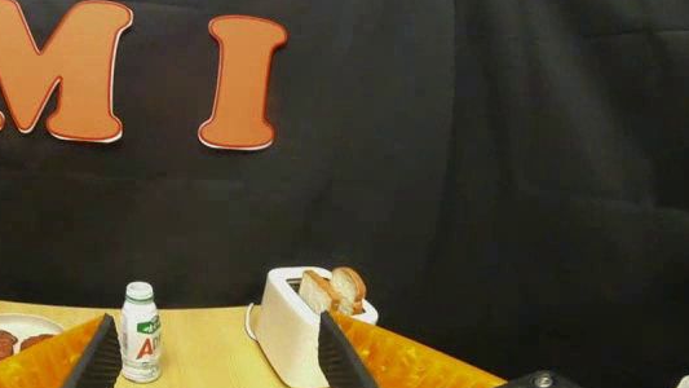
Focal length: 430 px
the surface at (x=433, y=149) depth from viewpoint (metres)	1.029
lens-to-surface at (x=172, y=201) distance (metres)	0.772
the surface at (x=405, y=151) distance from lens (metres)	0.994
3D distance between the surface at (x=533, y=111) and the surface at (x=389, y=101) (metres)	0.341
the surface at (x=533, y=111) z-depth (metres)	0.836
